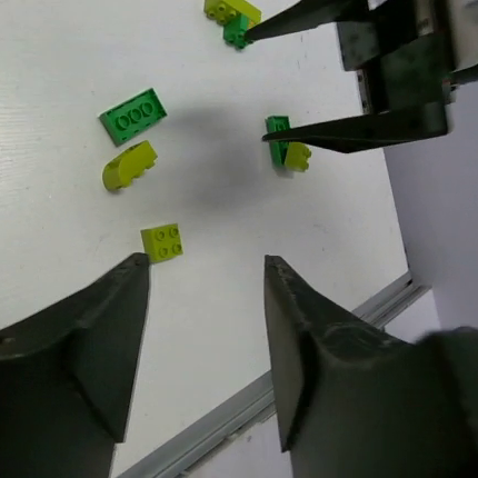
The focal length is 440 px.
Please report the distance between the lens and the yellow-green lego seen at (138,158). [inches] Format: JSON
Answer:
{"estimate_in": 15.6}
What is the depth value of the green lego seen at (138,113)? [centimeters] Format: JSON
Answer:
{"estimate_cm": 42.8}
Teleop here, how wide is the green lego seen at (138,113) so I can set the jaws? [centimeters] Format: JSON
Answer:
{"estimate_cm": 3.0}
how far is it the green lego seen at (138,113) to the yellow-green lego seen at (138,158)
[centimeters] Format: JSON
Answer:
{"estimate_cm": 5.8}
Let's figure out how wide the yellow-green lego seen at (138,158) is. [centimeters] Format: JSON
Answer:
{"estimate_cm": 2.5}
